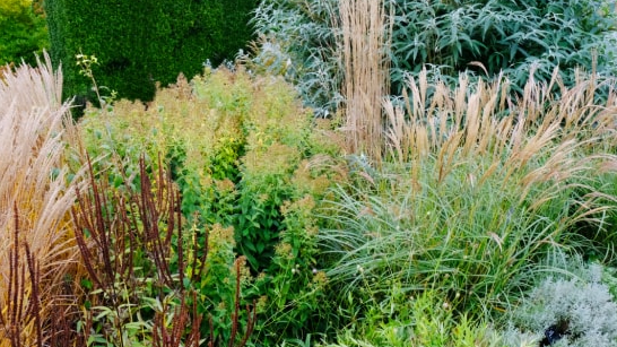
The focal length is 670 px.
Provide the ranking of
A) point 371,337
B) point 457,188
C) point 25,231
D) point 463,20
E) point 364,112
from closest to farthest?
point 25,231
point 371,337
point 457,188
point 364,112
point 463,20

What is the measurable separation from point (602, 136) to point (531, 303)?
1.48 m

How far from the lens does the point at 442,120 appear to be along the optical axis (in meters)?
3.18

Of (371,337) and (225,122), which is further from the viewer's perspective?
(225,122)

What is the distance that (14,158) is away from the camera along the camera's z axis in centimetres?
211

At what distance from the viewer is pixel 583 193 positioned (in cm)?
366

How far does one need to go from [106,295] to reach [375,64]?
232cm

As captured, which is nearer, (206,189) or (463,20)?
(206,189)

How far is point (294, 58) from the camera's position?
5.31 meters

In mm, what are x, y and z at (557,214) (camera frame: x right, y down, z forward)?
(1241, 203, 3309)

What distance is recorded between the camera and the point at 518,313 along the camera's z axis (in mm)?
2739

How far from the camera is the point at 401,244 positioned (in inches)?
116

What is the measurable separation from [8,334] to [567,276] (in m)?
2.37

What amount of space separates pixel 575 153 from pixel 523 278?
42.6 inches

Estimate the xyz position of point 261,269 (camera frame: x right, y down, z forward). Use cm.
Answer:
(-21, 42, 298)

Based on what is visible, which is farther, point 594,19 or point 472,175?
point 594,19

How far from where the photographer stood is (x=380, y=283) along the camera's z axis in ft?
9.33

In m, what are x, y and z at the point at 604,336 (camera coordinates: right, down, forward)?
(1.15, 0.63, 2.58)

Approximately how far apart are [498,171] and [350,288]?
1003 millimetres

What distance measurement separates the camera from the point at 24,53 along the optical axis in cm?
1232

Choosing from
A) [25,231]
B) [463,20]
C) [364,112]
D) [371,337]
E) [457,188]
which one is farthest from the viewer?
[463,20]

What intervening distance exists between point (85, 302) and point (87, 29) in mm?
6478

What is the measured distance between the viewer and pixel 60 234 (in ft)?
7.72
